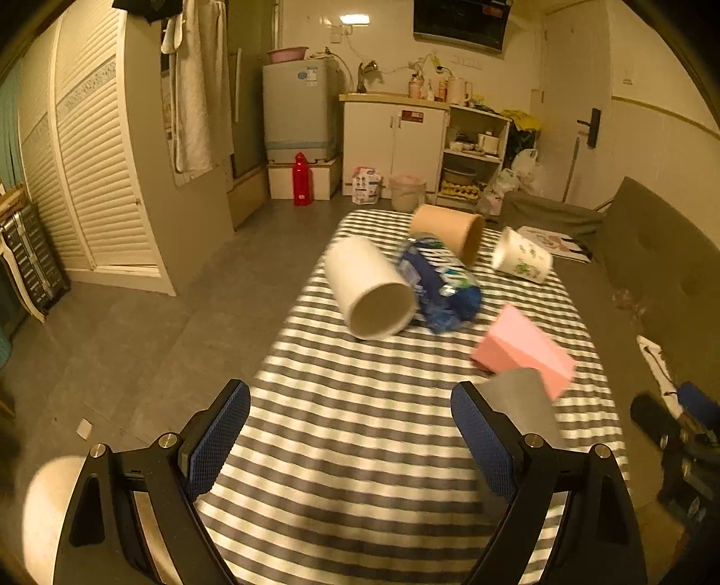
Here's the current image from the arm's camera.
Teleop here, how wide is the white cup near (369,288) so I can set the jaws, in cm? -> about 6.5 cm
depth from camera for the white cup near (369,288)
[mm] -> about 235 mm
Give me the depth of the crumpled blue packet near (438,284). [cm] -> about 25.7 cm
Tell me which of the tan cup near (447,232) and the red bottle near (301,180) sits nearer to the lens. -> the tan cup
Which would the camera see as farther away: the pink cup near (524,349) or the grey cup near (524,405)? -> the pink cup
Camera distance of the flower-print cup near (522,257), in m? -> about 0.336 m
